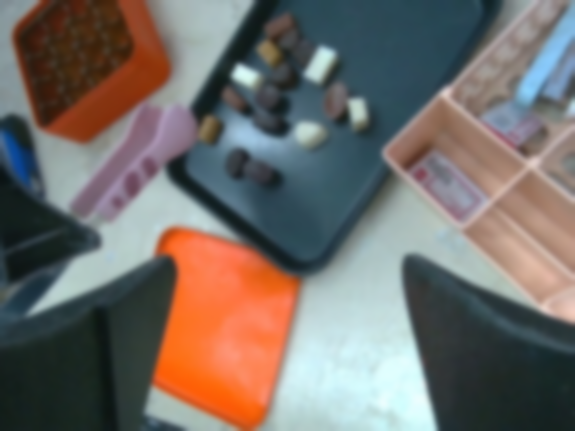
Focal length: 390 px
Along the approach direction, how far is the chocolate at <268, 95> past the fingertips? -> about 29 centimetres
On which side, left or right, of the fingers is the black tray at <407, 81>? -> right
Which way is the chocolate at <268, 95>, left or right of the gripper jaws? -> left
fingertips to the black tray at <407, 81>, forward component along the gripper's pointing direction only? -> about 27 centimetres
